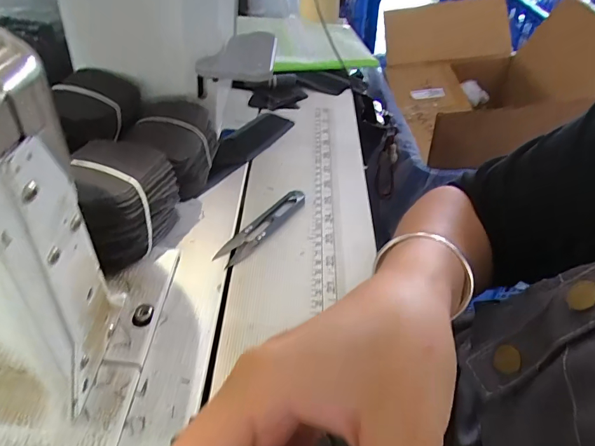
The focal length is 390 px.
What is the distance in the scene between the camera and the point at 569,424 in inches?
6.84

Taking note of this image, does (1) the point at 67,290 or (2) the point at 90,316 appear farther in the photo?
(2) the point at 90,316

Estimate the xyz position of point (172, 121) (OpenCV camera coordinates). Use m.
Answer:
(-0.109, -0.089, 0.344)

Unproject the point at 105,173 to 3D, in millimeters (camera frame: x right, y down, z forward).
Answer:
(-124, -32, 254)

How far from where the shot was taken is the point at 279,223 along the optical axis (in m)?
0.344

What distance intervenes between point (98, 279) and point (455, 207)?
0.231 metres

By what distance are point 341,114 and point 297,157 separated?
0.117 m

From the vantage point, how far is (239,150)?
420 millimetres

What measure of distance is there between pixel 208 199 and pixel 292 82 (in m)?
0.239

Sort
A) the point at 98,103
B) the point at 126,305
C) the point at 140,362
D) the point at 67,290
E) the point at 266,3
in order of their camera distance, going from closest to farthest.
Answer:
the point at 67,290 < the point at 140,362 < the point at 126,305 < the point at 98,103 < the point at 266,3

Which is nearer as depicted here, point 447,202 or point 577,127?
point 577,127

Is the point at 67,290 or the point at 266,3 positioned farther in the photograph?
the point at 266,3

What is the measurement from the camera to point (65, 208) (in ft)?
0.567

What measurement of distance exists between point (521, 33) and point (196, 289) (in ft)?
5.928

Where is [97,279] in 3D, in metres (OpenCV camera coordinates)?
(-0.109, 0.031, 0.216)

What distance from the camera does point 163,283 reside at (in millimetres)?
283

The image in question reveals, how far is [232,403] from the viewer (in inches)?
4.54

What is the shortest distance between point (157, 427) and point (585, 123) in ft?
0.979

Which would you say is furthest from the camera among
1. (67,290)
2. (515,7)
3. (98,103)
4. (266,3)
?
(515,7)

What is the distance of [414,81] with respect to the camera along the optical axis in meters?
1.020

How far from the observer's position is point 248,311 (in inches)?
11.32

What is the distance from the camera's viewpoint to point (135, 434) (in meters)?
0.218

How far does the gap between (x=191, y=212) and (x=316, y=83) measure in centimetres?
29.0
